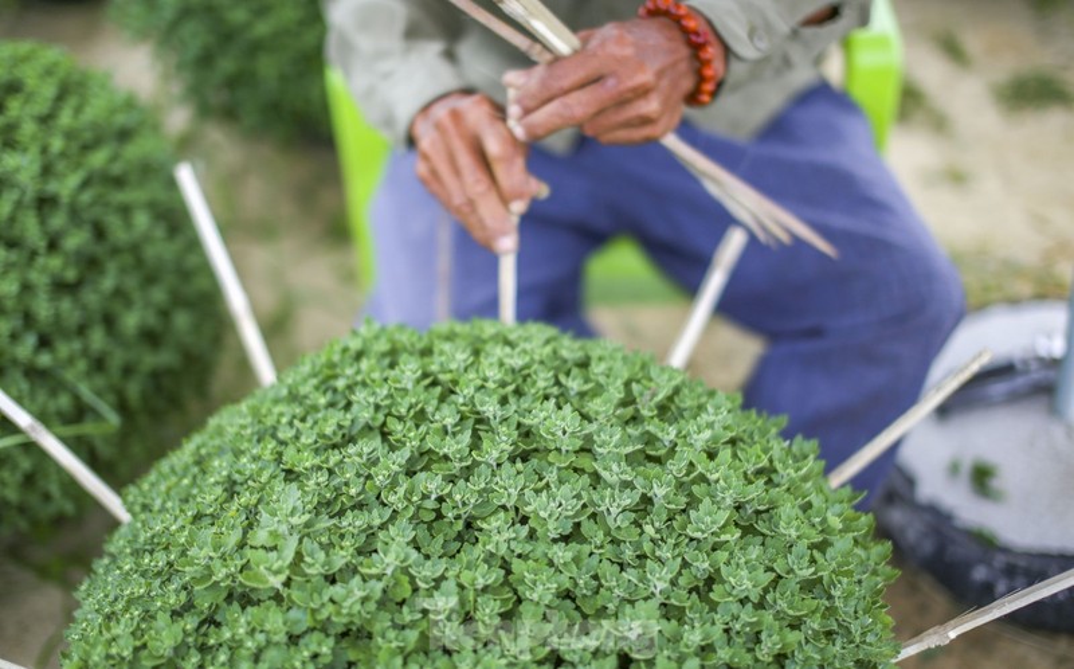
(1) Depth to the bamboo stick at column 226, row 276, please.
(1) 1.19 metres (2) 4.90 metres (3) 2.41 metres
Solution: 1
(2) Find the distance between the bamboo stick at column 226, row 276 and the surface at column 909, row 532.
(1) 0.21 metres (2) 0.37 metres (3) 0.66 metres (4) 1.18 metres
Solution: 3
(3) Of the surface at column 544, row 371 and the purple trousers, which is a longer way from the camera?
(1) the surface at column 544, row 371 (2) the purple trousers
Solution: 2
